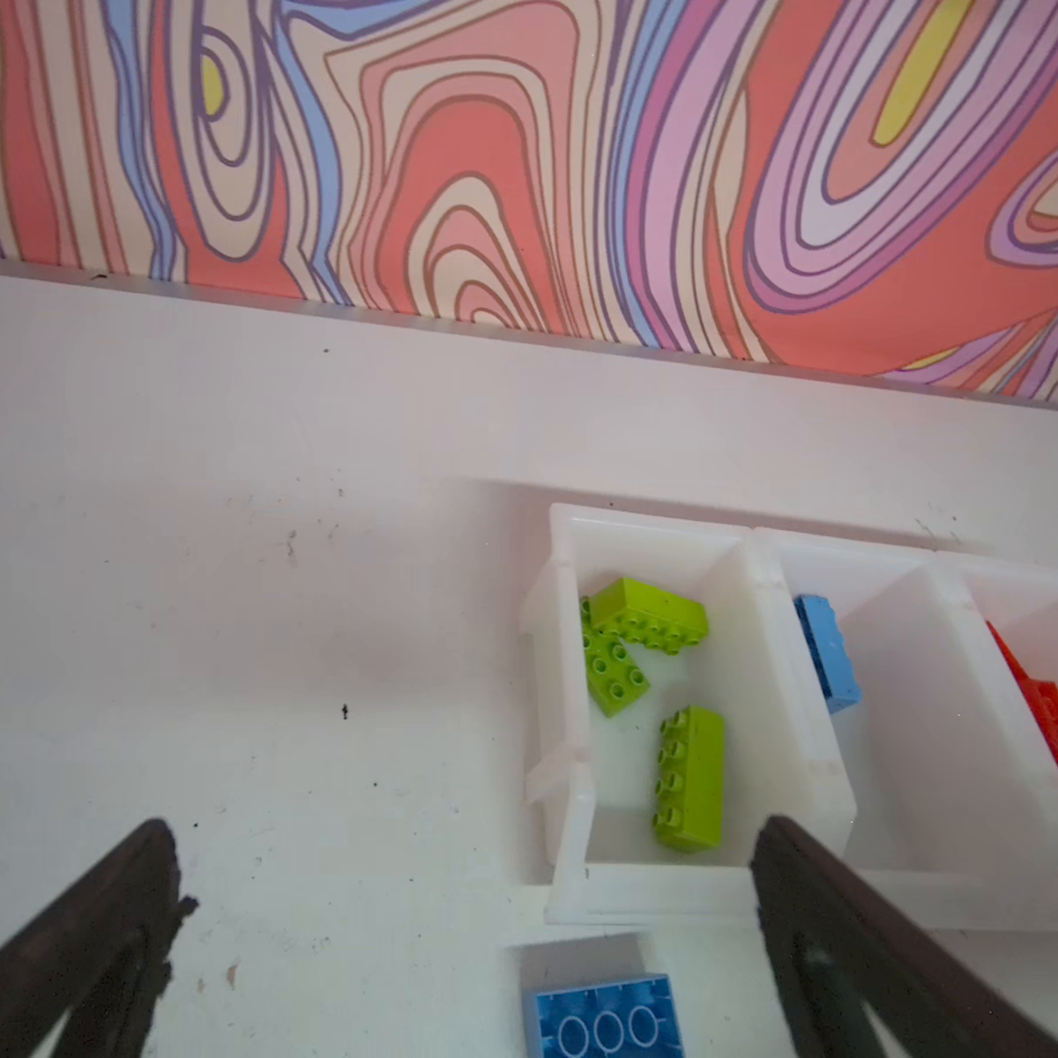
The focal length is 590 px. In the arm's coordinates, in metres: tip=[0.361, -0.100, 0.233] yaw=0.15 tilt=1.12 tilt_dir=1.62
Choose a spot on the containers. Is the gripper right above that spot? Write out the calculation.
Containers: pixel (745, 642)
Going straight down, the gripper lands at: (359, 948)
Error right in the image ≈ 0.191 m
Error up in the image ≈ 0.126 m
Image right, in the arm's axes = (cos(yaw), sin(yaw)) = (cos(0.15), sin(0.15)) = (0.989, 0.149)
Image up, in the arm's axes = (-sin(yaw), cos(yaw)) = (-0.149, 0.989)
Move = error right × image right + error up × image up = 0.191 × (0.989, 0.149) + 0.126 × (-0.149, 0.989) = (0.170, 0.153) m
Target = tip + move = (0.361, -0.100) + (0.170, 0.153) = (0.531, 0.053) m
Distance to move = √(0.170² + 0.153²) = 0.229 m
Lined up (within 0.02 m)? 0.229 ≥ 0.02, so no
